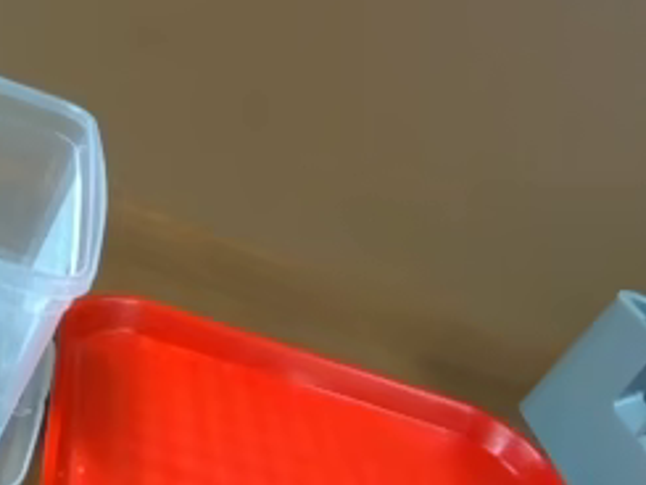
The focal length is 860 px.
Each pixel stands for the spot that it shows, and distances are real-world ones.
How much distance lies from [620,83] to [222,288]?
0.317 meters

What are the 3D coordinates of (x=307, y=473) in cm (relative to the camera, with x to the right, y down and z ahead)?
(-0.9, 11.4, 42.7)

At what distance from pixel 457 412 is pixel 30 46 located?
0.359 m

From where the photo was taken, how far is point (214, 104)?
0.599 m

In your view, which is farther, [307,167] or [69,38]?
[307,167]

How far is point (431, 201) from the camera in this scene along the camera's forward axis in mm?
672

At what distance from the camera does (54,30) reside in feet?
1.806

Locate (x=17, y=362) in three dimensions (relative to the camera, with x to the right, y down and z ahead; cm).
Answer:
(-10.8, 4.2, 28.9)

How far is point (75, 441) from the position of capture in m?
0.360

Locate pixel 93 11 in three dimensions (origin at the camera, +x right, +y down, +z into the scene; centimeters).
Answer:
(-15.0, -15.2, 55.1)

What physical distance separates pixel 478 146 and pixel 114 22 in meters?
0.275

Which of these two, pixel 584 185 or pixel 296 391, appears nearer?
pixel 296 391

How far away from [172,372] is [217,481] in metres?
0.077

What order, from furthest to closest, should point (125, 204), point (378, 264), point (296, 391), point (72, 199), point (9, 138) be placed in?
point (378, 264), point (125, 204), point (296, 391), point (9, 138), point (72, 199)

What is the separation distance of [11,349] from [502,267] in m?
0.490

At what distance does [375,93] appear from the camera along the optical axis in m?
0.622

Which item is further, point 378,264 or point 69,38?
point 378,264

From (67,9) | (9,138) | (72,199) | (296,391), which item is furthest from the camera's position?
(67,9)

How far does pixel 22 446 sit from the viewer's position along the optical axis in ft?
1.067

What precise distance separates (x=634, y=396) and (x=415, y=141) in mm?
224

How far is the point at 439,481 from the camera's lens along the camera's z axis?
19.04 inches

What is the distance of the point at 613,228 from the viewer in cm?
71.6

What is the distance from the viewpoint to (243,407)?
1.480 feet
